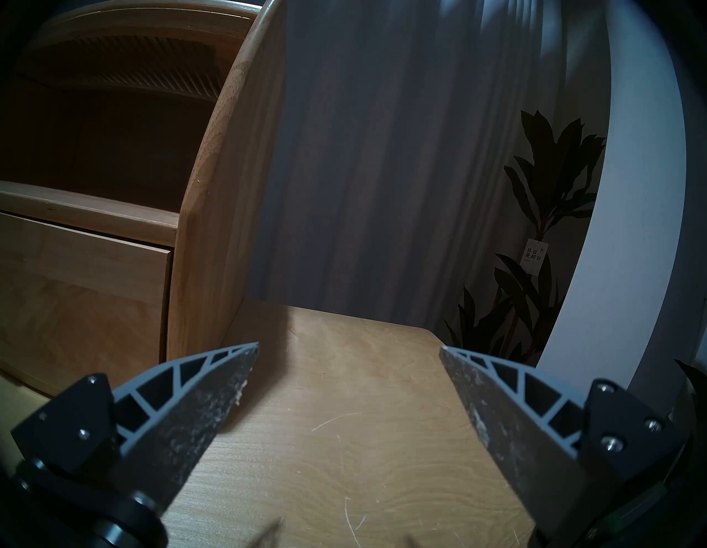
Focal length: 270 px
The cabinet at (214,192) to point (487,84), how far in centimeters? I'd say 134.1 cm.
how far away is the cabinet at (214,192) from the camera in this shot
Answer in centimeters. Roughly 18.1 cm from the viewpoint.
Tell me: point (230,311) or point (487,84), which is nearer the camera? I'd say point (230,311).
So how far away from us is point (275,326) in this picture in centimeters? 44.5 cm or so.
